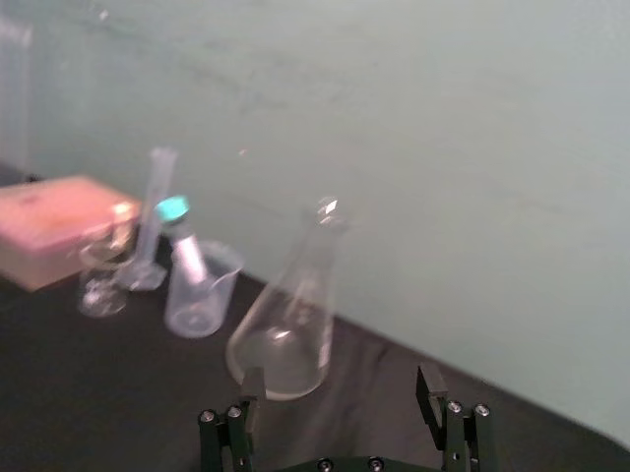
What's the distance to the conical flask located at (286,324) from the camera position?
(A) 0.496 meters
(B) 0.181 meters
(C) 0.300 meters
(C) 0.300 meters
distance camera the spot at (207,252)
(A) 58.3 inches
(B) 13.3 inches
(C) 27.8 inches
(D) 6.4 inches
(B) 13.3 inches
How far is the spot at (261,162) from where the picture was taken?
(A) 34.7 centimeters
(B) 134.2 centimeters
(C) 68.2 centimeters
(C) 68.2 centimeters
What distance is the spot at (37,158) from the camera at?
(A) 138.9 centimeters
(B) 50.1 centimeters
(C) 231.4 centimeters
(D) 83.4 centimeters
(D) 83.4 centimeters
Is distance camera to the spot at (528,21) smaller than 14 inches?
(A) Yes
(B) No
(B) No
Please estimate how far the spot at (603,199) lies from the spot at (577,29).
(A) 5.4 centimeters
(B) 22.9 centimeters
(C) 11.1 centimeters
(B) 22.9 centimeters
